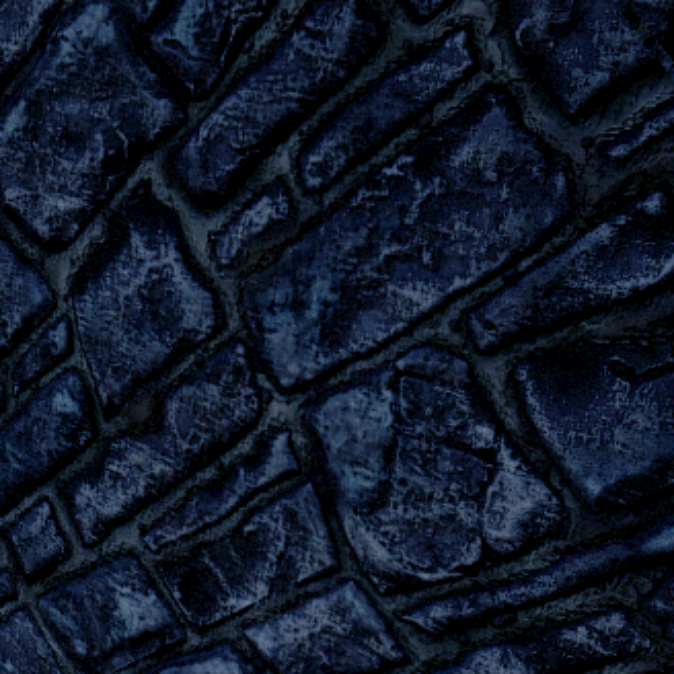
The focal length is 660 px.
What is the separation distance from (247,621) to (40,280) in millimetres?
1908

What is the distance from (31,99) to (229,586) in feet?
8.08

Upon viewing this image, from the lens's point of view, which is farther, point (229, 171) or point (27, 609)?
point (27, 609)

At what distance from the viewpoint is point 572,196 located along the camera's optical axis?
7.28 ft

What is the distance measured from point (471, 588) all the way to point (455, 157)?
4.90 feet

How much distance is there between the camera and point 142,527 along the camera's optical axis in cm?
292

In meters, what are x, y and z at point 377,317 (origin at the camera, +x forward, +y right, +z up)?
(2.47, 0.13, 0.06)

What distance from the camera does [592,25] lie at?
220 centimetres

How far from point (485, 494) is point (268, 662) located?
48.0 inches

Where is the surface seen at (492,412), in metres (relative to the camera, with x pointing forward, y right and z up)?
(2.32, 0.51, -0.27)

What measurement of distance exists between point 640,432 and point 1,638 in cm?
337

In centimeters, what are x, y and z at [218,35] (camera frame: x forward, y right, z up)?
(269, -49, 117)

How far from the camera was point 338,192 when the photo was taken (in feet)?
8.25

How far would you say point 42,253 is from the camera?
3111 millimetres

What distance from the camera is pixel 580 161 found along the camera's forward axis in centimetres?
221

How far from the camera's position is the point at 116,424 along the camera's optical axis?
2.96 meters

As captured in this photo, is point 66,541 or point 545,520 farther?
point 66,541

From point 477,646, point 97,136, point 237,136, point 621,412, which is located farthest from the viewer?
point 97,136

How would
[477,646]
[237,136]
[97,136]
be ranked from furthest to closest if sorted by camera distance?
1. [97,136]
2. [237,136]
3. [477,646]

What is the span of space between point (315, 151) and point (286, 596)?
5.82 ft

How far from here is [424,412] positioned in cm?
241

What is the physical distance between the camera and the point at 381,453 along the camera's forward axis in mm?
2470

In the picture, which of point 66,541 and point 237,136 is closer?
point 237,136
